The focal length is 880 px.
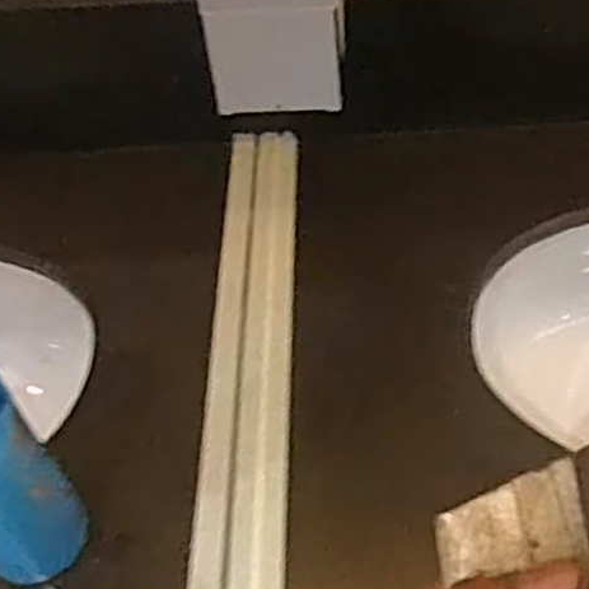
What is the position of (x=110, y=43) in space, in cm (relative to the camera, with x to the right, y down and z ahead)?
(-22.0, -30.3, 107.1)

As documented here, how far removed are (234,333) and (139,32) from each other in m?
0.431

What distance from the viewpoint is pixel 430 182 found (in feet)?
3.348

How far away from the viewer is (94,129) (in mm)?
1110

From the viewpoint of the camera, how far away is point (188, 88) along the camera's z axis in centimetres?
112.9

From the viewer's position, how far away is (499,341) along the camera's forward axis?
0.890 m

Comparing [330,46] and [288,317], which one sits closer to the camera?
[330,46]

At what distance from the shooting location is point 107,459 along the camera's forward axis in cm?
87.0

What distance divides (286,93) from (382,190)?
228 millimetres

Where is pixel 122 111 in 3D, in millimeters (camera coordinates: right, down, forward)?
(-212, -231, 1117)

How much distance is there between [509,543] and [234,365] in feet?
2.069

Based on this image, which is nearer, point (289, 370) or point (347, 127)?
point (289, 370)

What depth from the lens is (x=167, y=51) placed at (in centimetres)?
110.1

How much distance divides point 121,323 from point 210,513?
231 mm

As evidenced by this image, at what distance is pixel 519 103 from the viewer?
39.73 inches

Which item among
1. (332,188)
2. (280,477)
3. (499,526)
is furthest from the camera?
(332,188)

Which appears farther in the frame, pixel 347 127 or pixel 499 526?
pixel 347 127

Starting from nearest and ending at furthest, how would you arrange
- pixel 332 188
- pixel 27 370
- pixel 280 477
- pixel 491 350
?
pixel 280 477 < pixel 491 350 < pixel 332 188 < pixel 27 370

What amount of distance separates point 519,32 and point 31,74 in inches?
22.43

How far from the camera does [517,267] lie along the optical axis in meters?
0.918

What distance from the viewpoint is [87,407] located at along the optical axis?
0.856 metres

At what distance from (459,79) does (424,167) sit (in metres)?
0.111

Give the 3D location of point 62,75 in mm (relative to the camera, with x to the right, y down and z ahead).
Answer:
(-272, -261, 1065)
